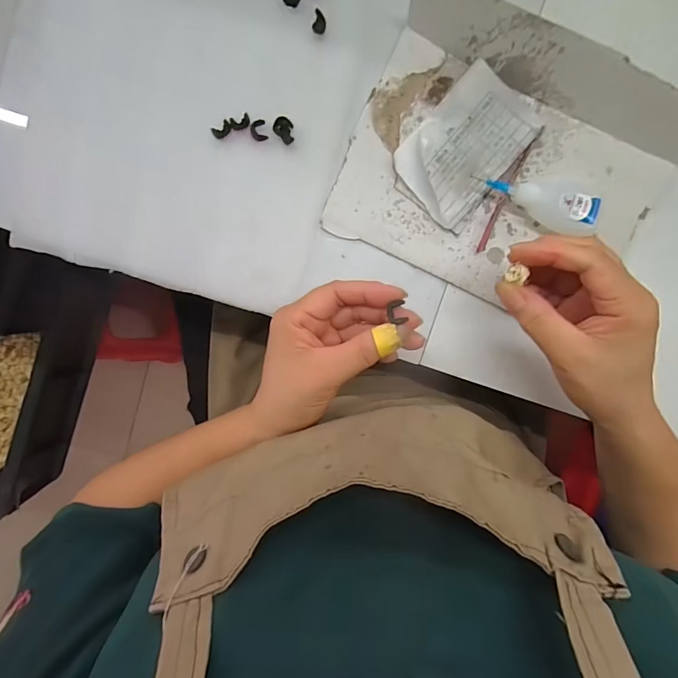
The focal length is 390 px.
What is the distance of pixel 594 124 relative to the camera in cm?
30.4

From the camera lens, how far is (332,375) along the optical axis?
24.3cm

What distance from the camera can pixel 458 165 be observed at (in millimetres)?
309

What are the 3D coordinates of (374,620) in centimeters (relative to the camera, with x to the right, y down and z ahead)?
(1.6, 12.4, 17.3)

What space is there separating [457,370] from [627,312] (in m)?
0.127

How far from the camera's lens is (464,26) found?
0.934 ft

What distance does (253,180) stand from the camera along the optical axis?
0.320 meters

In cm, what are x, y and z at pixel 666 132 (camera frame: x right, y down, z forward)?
(23.6, -14.9, 28.4)

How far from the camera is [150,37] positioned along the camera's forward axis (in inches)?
12.12

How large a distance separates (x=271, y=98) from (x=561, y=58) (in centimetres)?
21.3

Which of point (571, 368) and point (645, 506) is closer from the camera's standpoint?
point (571, 368)

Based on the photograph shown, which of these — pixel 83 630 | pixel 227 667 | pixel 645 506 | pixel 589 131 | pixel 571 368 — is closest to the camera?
pixel 227 667

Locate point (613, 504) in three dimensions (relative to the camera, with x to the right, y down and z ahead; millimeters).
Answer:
(211, 127, 302)

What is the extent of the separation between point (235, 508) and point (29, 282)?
39.0 centimetres

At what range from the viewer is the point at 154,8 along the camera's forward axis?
0.307m

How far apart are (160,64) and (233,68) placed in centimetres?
5.8

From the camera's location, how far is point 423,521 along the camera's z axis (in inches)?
7.70

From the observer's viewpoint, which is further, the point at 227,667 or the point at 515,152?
the point at 515,152

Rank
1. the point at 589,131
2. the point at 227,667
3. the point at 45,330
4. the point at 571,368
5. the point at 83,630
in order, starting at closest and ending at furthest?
1. the point at 227,667
2. the point at 83,630
3. the point at 571,368
4. the point at 589,131
5. the point at 45,330

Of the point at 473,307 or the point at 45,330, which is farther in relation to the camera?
the point at 45,330

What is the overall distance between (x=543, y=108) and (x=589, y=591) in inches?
12.77

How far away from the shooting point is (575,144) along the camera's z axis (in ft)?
1.013

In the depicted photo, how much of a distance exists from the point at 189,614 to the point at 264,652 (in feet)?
0.131
